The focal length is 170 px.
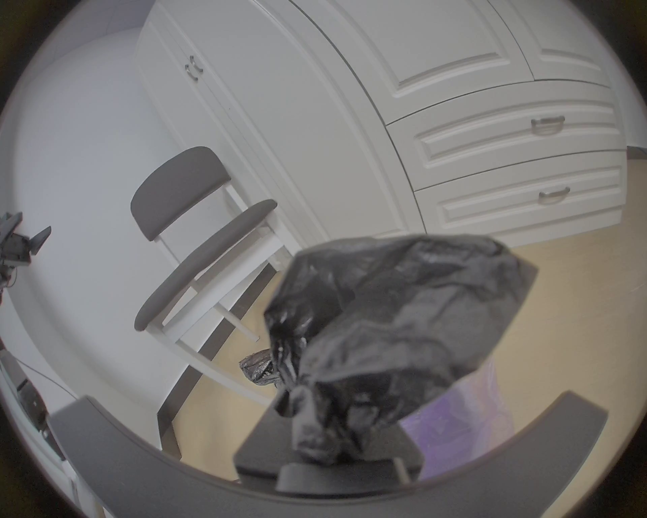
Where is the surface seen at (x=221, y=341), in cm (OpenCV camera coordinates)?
(-59.3, 47.4, 87.0)

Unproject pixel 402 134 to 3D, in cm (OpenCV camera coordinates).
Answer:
(18.8, -29.5, 33.6)

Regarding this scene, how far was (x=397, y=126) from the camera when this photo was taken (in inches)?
12.98

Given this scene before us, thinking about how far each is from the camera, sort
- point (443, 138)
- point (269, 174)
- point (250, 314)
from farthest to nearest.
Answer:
1. point (250, 314)
2. point (269, 174)
3. point (443, 138)

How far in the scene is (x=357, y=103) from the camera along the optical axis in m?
0.326

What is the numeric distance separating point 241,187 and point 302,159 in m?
0.336

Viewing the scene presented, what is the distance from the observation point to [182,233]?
799mm

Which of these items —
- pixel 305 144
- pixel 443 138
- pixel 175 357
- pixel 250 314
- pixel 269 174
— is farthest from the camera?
pixel 250 314

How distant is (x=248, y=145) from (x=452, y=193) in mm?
654

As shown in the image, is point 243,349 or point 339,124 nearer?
point 339,124

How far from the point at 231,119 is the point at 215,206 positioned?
551mm

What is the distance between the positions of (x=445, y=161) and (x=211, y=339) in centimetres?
125.6

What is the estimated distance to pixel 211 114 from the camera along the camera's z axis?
1.522 feet

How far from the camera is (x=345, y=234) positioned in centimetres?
62.2

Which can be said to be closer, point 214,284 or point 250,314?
point 214,284

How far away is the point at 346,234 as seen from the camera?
0.621 meters

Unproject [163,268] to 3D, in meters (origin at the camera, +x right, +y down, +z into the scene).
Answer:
(-0.825, 0.046, 0.705)

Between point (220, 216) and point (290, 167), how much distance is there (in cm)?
63.9

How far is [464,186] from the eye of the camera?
0.344 metres

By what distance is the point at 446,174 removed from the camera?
1.150ft

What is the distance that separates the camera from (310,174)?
513mm

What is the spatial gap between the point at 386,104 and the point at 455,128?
16.6 cm

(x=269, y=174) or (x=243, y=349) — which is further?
(x=243, y=349)
